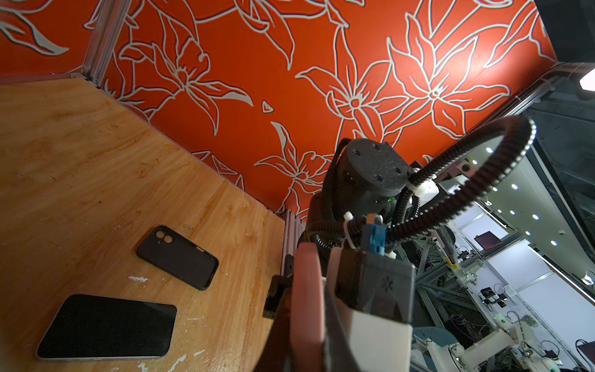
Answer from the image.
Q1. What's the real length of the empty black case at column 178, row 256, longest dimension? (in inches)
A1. 6

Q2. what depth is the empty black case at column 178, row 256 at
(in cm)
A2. 43

